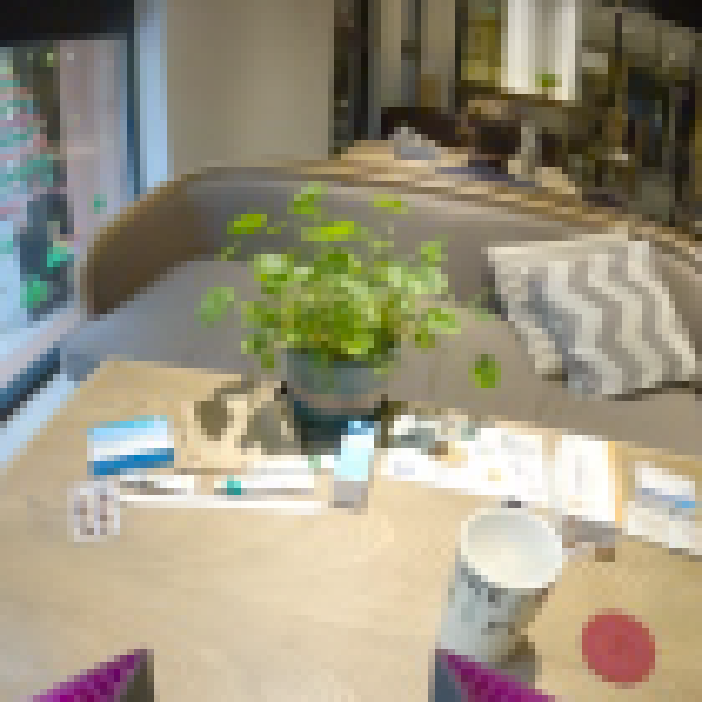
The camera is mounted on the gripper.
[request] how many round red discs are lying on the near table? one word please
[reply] one
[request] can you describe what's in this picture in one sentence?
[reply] a light wooden table holds a leafy green potted plant, a white cup, a red disc and some small boxes and papers, with a grey curved sofa and a patterned cushion behind it.
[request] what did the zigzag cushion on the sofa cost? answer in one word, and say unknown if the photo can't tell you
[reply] unknown
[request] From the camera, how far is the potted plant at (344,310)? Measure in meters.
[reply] 0.68 m
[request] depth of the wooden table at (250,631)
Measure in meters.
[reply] 0.49 m
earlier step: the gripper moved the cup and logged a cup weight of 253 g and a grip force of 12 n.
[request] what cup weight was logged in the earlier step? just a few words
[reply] it was 253 g
